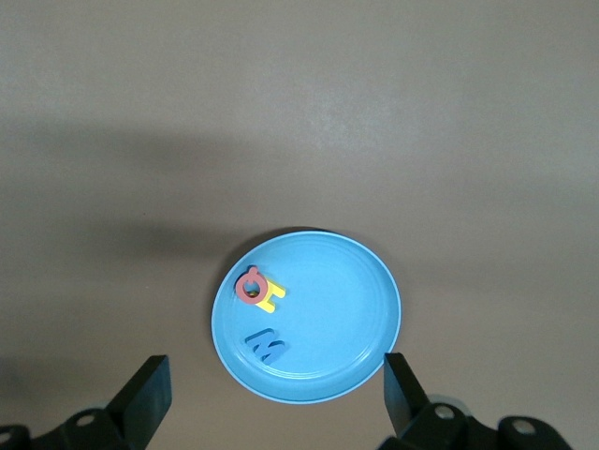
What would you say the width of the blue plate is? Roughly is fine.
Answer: 0.20 meters
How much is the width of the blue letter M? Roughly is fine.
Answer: 0.03 meters
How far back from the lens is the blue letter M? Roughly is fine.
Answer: 0.39 meters
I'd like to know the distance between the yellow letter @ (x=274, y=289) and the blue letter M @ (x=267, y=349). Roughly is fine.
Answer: 0.07 meters
